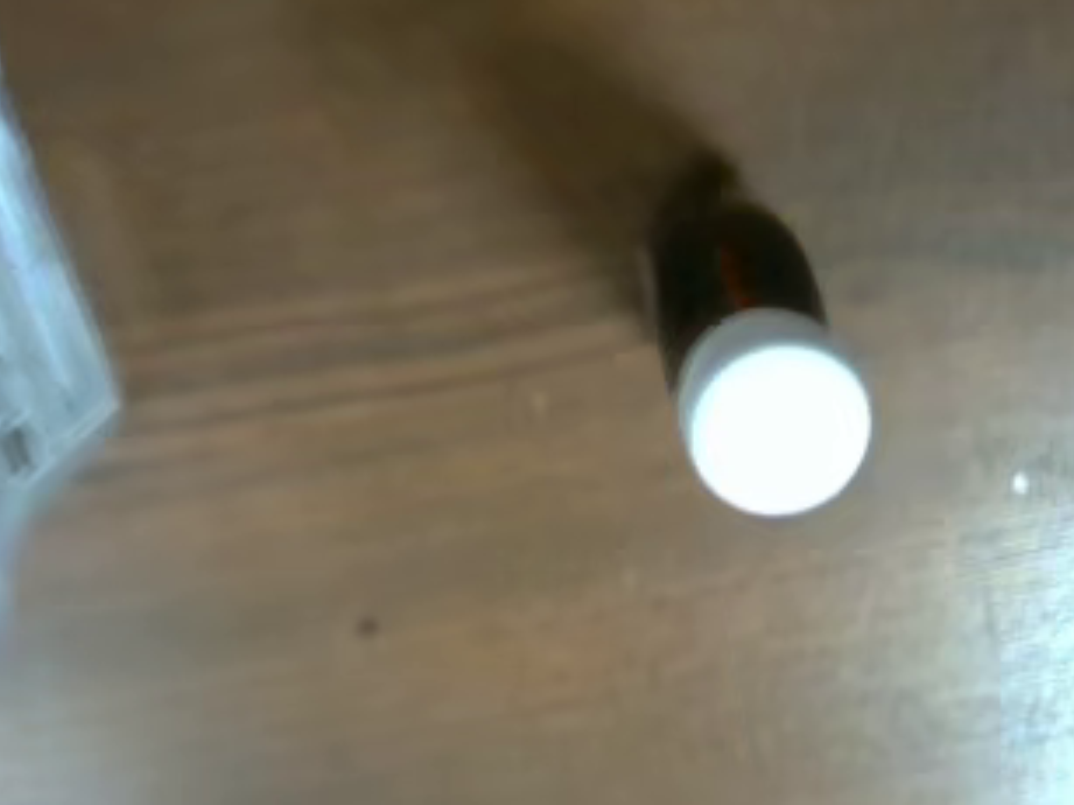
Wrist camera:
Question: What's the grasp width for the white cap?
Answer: ~29 millimeters

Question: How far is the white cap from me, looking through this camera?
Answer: ~181 millimeters

